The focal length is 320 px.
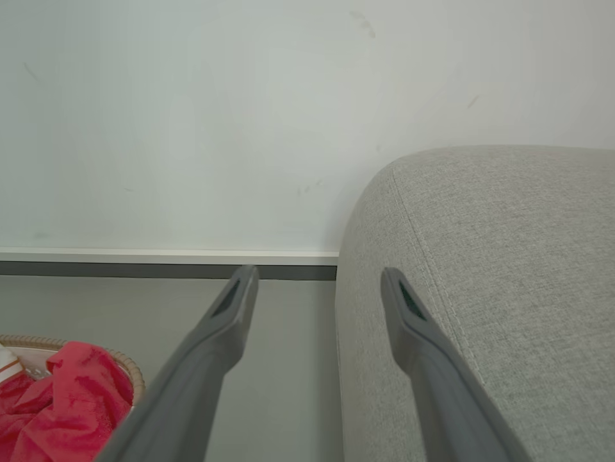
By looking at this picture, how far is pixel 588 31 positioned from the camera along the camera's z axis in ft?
1.229

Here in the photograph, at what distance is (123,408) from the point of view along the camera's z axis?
287 mm

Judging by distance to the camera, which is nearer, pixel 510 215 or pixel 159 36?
pixel 510 215

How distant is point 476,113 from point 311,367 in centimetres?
45.6

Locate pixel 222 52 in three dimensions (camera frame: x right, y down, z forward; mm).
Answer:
(-107, -222, 404)

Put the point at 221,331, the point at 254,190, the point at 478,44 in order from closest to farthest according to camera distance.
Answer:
1. the point at 221,331
2. the point at 478,44
3. the point at 254,190

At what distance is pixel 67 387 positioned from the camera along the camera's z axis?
27.1cm

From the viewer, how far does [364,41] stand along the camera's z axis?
394 millimetres

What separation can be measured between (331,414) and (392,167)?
35.1 centimetres

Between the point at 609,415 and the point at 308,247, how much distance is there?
0.501 m

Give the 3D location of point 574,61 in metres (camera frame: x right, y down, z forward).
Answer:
(0.353, -0.226, 0.396)

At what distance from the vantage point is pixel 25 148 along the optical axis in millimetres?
476

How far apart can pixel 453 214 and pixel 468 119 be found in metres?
0.291

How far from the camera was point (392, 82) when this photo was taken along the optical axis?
42.1 cm

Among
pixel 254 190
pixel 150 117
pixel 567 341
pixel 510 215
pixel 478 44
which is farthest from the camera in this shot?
pixel 254 190

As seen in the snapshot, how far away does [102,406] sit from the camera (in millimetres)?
278

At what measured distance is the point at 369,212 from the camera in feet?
1.013

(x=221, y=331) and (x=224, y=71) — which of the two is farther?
(x=224, y=71)

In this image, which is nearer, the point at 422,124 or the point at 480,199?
the point at 480,199

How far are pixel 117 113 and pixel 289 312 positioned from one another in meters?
0.408

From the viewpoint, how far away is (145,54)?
40.5 centimetres

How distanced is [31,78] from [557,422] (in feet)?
2.050

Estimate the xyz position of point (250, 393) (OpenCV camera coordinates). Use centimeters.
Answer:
(-8.7, 24.3, 45.1)
